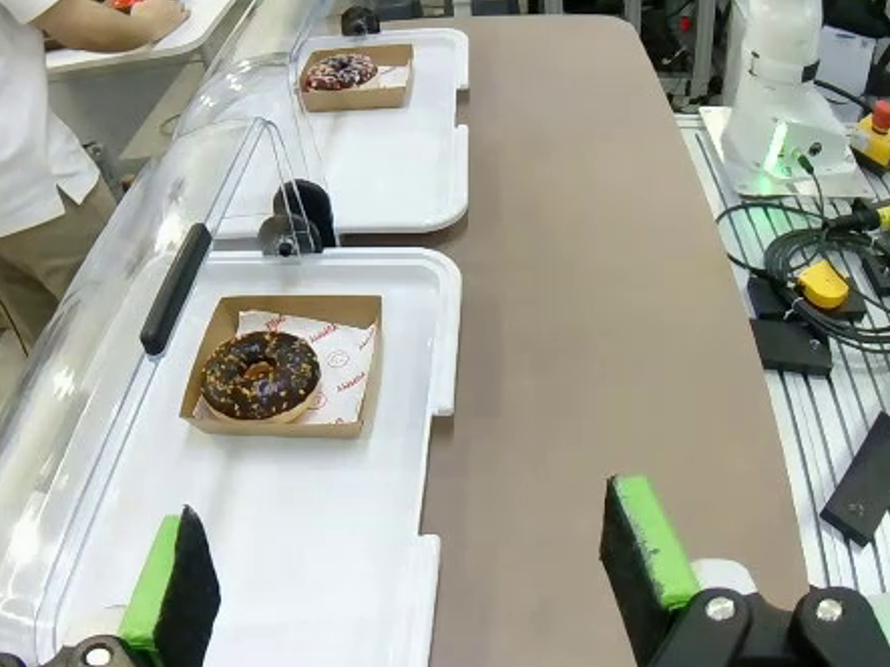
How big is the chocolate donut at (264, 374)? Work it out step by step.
Physical size ≈ 9.2 cm
Opposite edges: (201, 376), (320, 376)
Apparent size = 320 − 201 = 119 px
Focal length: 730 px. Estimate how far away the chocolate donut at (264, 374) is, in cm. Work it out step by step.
Distance = focal length × physical size ÷ apparent size = 730 × 9.2 ÷ 119 = 56.4 cm
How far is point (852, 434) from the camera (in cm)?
60.8
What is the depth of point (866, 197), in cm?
83.6
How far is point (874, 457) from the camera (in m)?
0.567
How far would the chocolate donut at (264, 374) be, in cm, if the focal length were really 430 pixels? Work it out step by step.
Distance = focal length × physical size ÷ apparent size = 430 × 9.2 ÷ 119 = 33.2 cm
